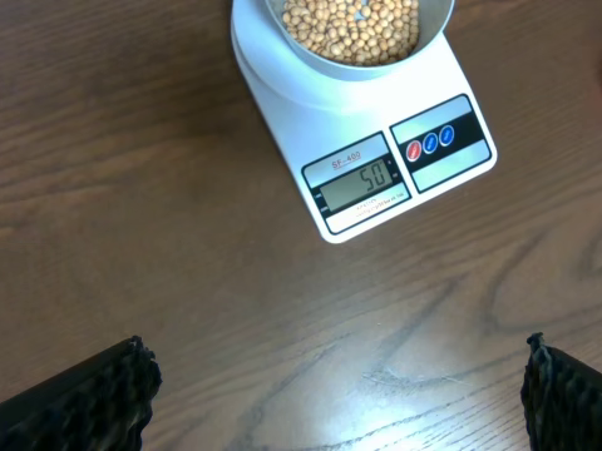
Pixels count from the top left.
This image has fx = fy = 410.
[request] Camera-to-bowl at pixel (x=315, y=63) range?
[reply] 252 mm or so.
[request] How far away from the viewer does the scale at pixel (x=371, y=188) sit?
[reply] 299 mm or so.
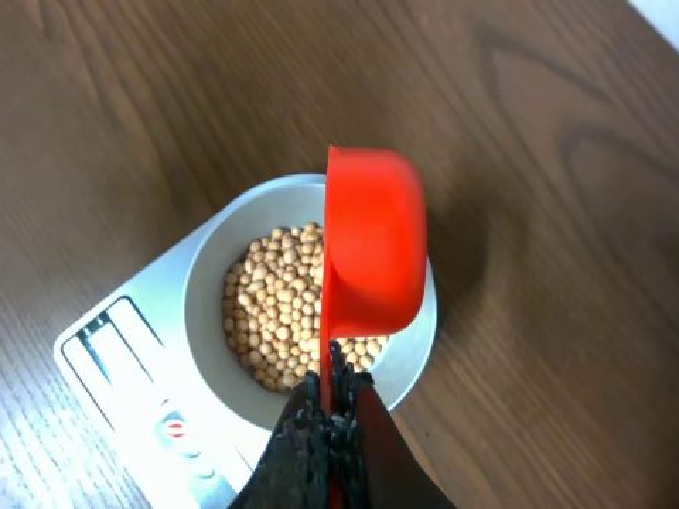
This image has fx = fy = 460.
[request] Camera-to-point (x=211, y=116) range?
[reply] 314 mm or so.
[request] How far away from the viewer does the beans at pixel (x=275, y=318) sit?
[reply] 243 mm or so.
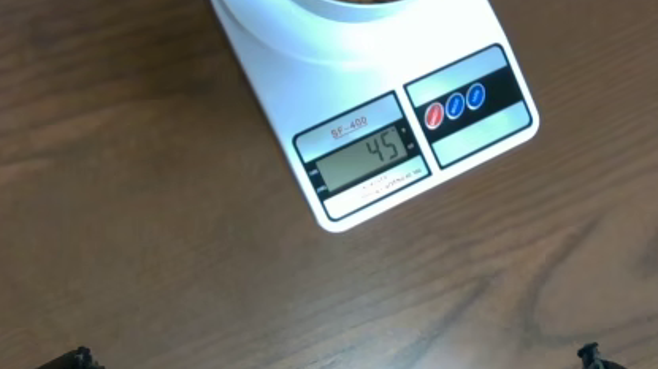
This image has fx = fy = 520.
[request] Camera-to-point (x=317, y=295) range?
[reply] 309 mm or so.
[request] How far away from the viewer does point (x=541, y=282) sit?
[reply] 321 mm or so.
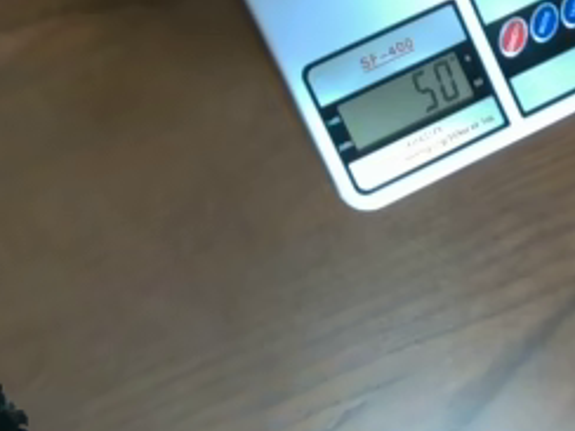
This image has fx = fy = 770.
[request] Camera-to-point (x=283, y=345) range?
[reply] 314 mm or so.
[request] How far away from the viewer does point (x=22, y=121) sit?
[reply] 317 mm or so.
